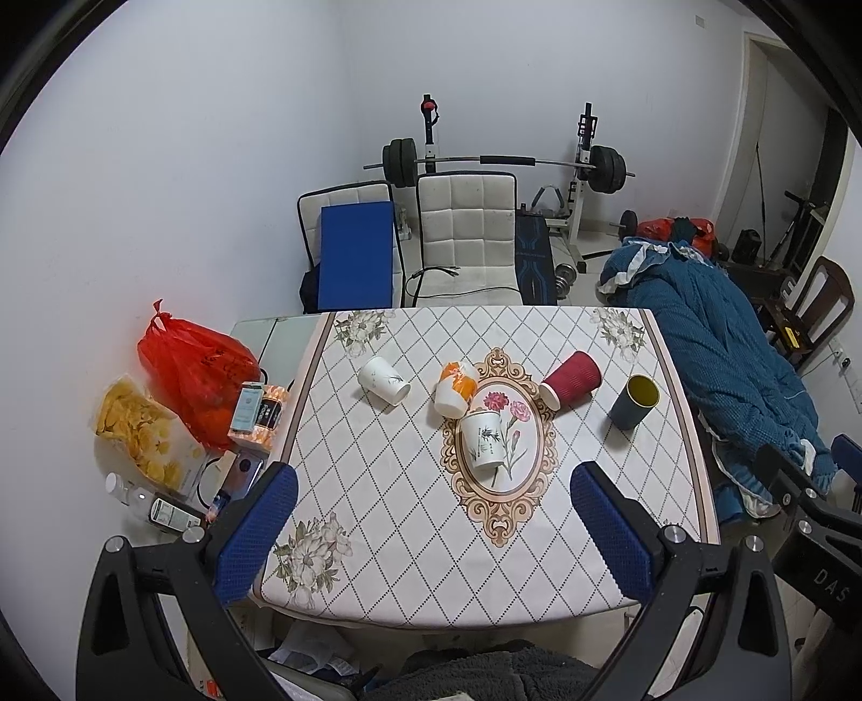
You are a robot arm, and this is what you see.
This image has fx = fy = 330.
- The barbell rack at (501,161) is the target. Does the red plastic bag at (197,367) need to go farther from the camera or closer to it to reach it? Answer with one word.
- Farther.
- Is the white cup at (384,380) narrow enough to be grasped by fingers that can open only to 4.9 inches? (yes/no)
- Yes.
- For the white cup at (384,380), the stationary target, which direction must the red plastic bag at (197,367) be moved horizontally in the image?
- Right.
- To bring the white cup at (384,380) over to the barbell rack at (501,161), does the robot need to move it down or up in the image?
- Up.
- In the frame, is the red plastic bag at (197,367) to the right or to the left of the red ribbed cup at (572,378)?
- Left.
